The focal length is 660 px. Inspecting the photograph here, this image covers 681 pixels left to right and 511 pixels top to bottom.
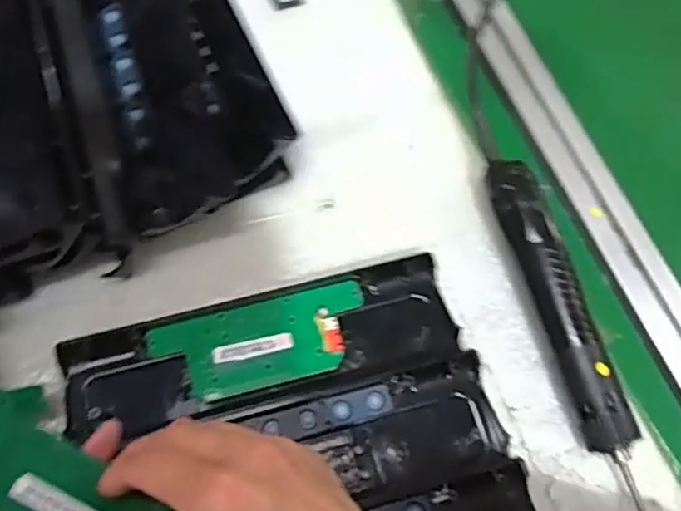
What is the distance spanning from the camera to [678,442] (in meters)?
0.435

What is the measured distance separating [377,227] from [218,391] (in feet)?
0.534

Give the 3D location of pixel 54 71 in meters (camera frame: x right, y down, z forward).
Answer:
(-0.188, -0.121, 0.424)

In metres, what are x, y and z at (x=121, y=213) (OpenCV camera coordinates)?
(-0.135, -0.026, 0.403)

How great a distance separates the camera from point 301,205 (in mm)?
477

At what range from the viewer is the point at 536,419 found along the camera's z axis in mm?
426

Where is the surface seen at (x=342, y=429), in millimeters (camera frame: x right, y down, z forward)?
(1, 108, 413)

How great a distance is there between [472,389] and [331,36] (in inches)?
12.16

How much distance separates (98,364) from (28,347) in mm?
51

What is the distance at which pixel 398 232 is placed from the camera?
0.478 m

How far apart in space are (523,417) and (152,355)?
24.0 cm

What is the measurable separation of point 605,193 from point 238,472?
0.375m

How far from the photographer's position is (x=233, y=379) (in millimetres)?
415

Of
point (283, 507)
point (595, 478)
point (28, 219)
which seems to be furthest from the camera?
point (595, 478)

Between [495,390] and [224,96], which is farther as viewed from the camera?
[224,96]

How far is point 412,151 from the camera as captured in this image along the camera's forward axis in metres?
0.498

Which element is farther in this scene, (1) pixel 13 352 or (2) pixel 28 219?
(1) pixel 13 352

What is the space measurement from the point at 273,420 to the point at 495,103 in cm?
29.9

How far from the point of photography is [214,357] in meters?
0.414

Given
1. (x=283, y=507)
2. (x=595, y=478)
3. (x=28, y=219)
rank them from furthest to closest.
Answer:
(x=595, y=478), (x=28, y=219), (x=283, y=507)

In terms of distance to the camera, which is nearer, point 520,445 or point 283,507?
point 283,507

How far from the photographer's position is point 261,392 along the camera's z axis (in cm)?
41.4

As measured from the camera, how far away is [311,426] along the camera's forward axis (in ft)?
1.348
